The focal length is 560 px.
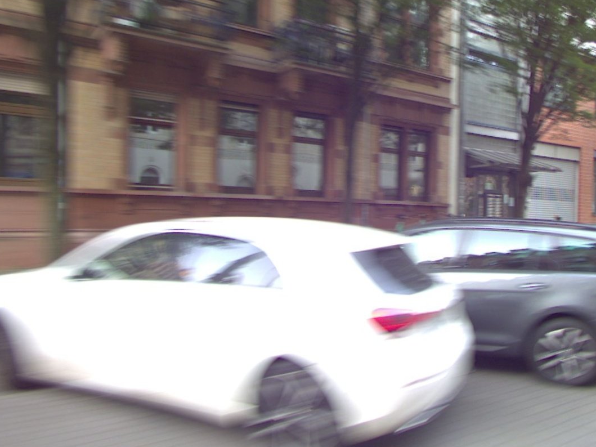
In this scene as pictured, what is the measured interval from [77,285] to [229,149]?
14.9m

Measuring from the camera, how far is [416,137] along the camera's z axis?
18.0 metres

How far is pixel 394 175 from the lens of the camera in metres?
18.9

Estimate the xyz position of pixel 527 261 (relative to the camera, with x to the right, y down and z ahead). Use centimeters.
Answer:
(216, 34, 510)

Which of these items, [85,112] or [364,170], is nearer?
[85,112]

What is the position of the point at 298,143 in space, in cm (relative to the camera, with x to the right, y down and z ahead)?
(4, -225, 1652)

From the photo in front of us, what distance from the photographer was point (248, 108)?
1345 centimetres

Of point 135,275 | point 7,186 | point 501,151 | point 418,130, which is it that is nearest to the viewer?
point 135,275

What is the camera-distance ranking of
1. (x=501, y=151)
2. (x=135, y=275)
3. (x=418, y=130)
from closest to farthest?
(x=135, y=275), (x=418, y=130), (x=501, y=151)

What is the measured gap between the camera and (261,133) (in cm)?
1355

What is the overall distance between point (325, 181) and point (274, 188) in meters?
1.68

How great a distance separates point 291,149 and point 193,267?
13202 mm

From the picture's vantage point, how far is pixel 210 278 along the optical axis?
381 cm

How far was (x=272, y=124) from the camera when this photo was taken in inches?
535

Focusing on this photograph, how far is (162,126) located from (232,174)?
4.67 metres

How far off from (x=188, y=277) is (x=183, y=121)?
30.2 feet

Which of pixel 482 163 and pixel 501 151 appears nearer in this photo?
pixel 482 163

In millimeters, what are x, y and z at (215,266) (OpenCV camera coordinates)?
(-549, 273, 3799)

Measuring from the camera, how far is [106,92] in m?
11.5

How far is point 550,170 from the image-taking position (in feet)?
65.5

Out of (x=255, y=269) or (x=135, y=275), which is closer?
(x=255, y=269)

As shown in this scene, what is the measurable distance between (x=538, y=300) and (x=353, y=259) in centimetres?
246

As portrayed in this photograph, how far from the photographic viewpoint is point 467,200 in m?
20.4
